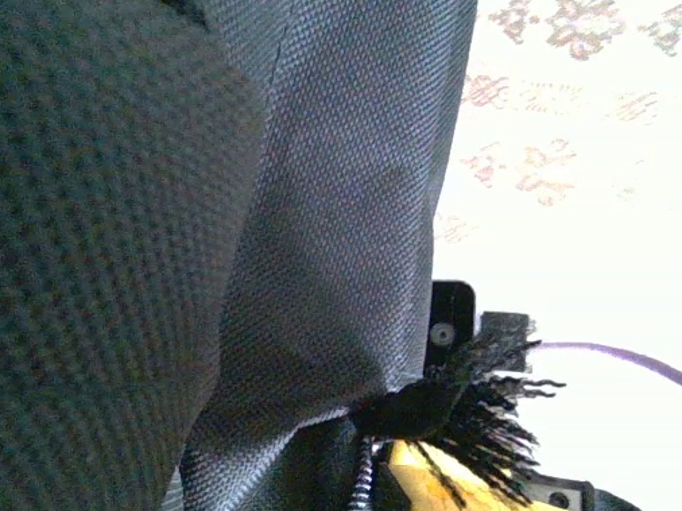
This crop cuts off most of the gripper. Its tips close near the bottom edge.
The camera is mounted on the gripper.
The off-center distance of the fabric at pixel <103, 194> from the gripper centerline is 18 mm left.
